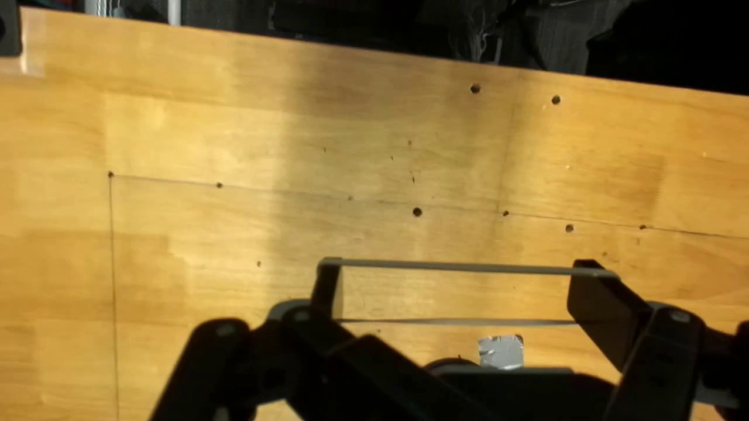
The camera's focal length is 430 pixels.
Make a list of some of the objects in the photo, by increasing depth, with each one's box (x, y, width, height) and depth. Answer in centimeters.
1. black plastic part: [0, 0, 22, 57], 38.2 cm
2. silver duct tape piece: [478, 334, 46, 36], 46.8 cm

